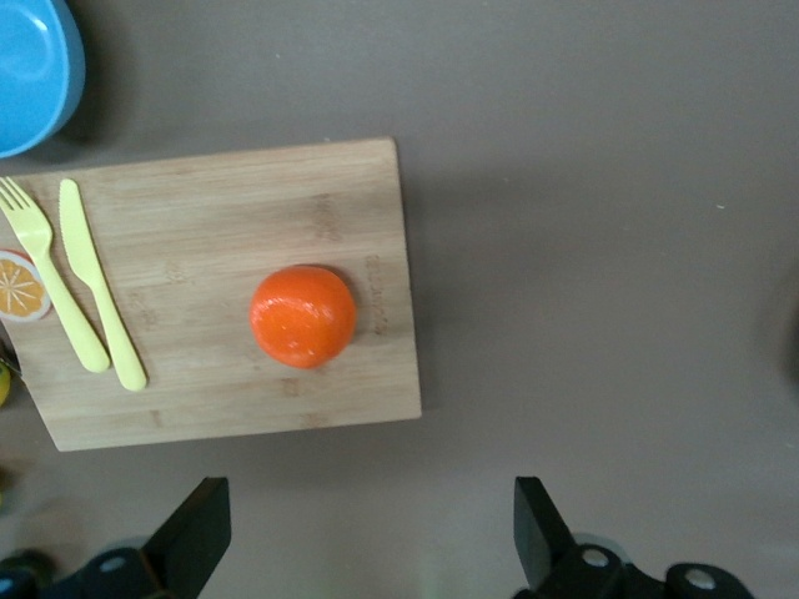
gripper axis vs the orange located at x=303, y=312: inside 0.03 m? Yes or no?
No
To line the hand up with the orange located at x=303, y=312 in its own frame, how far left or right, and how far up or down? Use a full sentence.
Move the gripper 0.056 m to the left and 0.043 m up.
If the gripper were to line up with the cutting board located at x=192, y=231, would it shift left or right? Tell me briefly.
Left!
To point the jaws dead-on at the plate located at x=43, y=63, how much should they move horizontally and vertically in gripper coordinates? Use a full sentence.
The gripper should go 0.226 m to the left and 0.207 m up.
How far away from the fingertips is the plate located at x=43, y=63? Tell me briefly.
The fingertips are 0.350 m from the plate located at x=43, y=63.
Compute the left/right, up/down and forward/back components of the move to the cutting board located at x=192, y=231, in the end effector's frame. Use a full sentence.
Move the gripper 0.146 m to the left, 0.099 m up and 0.203 m forward.
